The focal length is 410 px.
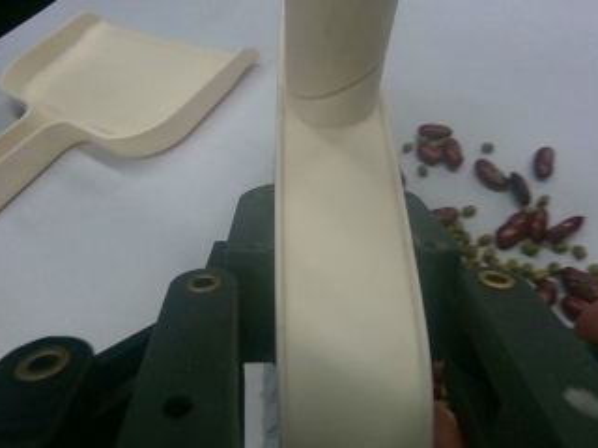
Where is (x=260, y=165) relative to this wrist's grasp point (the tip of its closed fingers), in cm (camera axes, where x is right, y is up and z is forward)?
(-2.8, 3.6, 9.5)

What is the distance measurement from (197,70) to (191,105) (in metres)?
0.055

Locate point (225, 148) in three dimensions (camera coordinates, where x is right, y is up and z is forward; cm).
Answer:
(-4.0, 4.1, 21.9)

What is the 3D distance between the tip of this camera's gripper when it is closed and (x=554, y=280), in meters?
0.088

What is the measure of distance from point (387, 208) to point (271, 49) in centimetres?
21.7

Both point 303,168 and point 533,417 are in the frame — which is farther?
point 303,168

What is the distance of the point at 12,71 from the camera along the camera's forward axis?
285 mm

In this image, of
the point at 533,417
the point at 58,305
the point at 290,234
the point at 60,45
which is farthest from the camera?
the point at 60,45

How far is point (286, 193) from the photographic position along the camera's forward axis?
83mm

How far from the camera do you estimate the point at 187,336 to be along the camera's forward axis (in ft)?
0.198

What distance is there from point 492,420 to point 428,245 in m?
0.032

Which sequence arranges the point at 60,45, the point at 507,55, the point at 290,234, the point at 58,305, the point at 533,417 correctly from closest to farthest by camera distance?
the point at 533,417 < the point at 290,234 < the point at 58,305 < the point at 507,55 < the point at 60,45

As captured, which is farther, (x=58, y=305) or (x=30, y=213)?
(x=30, y=213)

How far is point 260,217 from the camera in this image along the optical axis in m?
0.093

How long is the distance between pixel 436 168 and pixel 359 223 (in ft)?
0.382

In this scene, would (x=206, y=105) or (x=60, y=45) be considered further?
(x=60, y=45)

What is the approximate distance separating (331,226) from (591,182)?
14.0 cm

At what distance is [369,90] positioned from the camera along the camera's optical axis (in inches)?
3.42

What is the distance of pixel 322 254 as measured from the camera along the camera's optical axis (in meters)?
0.076

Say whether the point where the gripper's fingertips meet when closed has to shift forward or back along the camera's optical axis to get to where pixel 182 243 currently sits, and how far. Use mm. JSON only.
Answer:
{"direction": "forward", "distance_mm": 76}

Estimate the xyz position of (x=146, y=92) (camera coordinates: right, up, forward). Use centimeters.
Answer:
(-9.9, 8.6, 26.3)

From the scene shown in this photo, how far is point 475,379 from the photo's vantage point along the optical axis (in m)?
0.071

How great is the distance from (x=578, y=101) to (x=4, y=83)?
345 millimetres

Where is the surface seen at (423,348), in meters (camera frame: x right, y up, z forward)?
(0.021, -0.021, 0.067)

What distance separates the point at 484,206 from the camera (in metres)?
0.166

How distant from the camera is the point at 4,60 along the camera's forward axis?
338 mm

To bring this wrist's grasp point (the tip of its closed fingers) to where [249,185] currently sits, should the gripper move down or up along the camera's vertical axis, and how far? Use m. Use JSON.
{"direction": "up", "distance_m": 0.025}
